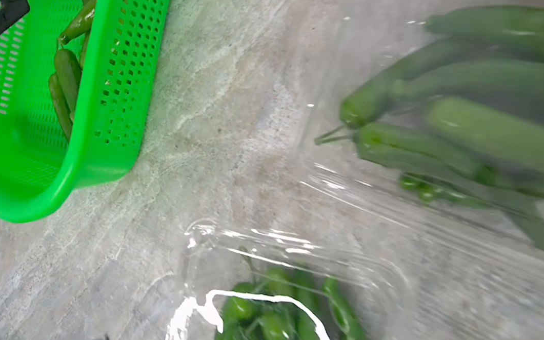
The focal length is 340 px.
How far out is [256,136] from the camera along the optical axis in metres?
0.273

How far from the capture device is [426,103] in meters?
0.196

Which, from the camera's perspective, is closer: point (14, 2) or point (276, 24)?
point (14, 2)

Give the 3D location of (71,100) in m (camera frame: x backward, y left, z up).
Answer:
(-0.305, 0.191, 0.061)

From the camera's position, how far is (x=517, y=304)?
20.8 centimetres

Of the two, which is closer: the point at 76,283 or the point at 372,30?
the point at 372,30

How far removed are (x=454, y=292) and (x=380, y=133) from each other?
102 mm

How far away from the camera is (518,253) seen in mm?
210

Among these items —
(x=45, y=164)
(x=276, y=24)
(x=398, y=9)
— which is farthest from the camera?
(x=45, y=164)

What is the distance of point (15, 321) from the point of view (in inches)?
13.89

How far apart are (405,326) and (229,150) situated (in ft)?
0.547

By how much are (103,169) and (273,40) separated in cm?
16.6

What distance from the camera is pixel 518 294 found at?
0.209 meters

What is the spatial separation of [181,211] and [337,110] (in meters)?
0.149

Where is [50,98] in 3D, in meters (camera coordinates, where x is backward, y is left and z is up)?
(-0.356, 0.246, 0.074)

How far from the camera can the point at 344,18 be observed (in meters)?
0.258

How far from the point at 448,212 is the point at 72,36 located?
13.38 inches

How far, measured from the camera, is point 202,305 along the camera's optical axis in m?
0.276

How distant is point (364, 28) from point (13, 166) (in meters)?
0.344

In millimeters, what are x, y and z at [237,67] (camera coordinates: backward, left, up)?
(-285, 31, 80)

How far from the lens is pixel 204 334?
27.3 cm

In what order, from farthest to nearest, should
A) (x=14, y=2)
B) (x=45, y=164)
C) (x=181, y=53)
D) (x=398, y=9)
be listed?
(x=45, y=164), (x=181, y=53), (x=398, y=9), (x=14, y=2)
